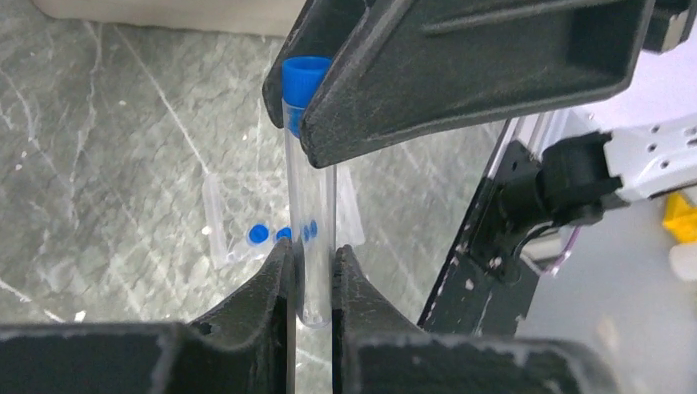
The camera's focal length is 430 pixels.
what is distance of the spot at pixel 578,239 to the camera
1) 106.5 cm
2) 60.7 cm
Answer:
2)
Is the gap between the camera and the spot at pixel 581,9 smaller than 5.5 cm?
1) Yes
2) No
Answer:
2)
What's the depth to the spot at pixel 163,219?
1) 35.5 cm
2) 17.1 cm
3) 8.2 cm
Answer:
1)
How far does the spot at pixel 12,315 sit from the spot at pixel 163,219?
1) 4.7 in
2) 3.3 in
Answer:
1)
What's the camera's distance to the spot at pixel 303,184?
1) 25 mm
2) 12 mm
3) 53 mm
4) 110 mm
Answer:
4)
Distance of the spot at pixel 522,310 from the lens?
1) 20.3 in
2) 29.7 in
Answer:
1)
